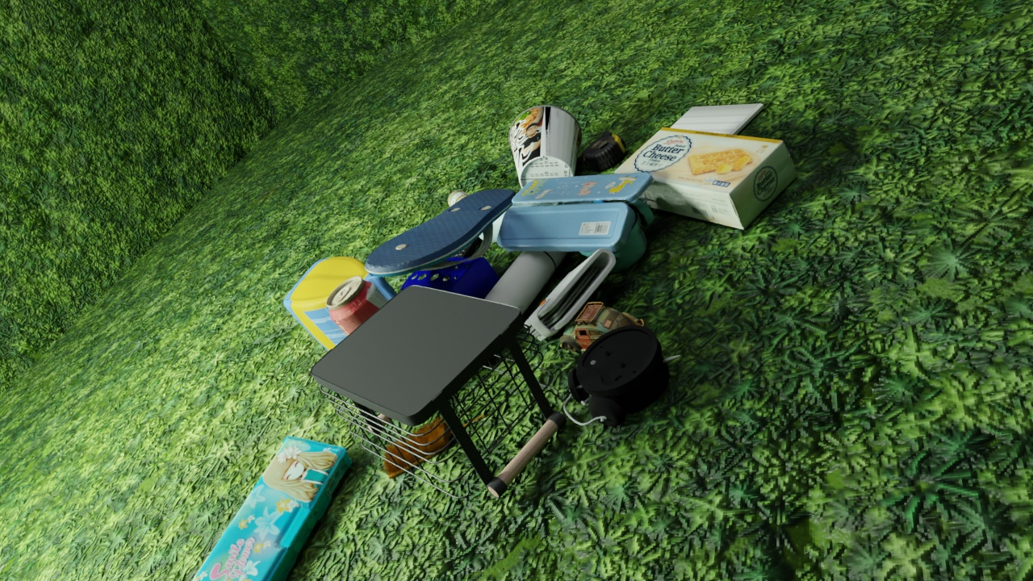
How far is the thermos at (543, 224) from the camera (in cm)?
110.8
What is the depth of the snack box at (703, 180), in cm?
93.6
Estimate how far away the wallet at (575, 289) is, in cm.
89.9
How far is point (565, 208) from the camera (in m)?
0.944
